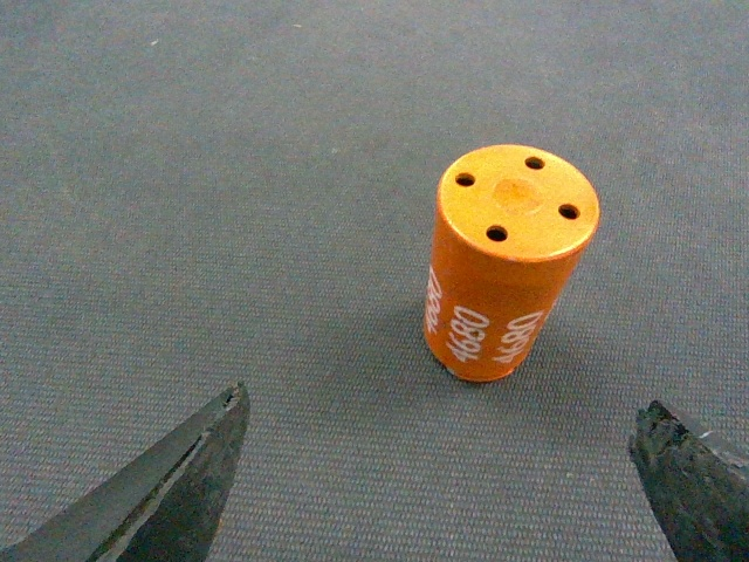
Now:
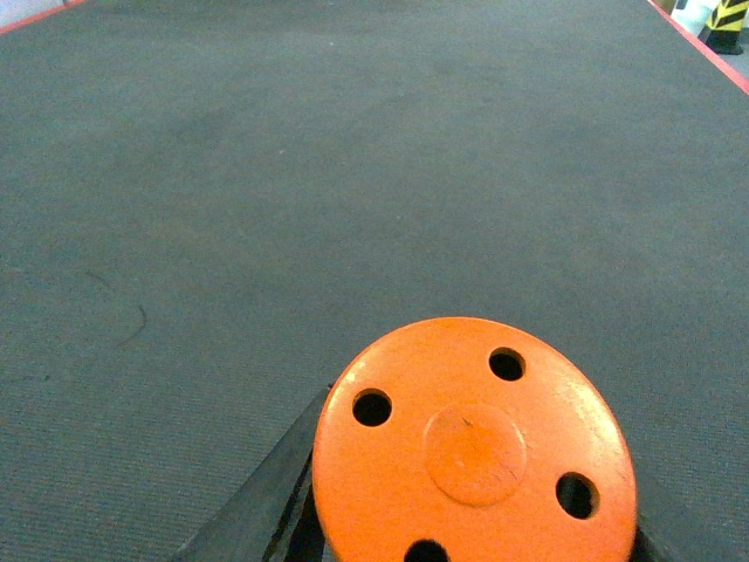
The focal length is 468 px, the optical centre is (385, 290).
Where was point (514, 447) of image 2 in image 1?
moved
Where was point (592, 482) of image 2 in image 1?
moved
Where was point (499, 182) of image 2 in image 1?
[495, 77]
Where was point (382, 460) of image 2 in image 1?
moved
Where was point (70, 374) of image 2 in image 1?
out of view
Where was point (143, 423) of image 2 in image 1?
out of view
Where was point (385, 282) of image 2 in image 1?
[299, 282]
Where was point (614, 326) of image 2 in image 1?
[713, 352]
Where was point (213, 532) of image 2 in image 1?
on the gripper
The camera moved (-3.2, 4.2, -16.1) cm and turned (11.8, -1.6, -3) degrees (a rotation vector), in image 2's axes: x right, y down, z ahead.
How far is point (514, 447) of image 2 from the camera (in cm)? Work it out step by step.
Match in image 1: it moved, so can't triangulate
Estimated depth ≈ 6.6 cm
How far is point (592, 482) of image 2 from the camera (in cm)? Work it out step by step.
Match in image 1: it moved, so can't triangulate
Estimated depth ≈ 6.5 cm
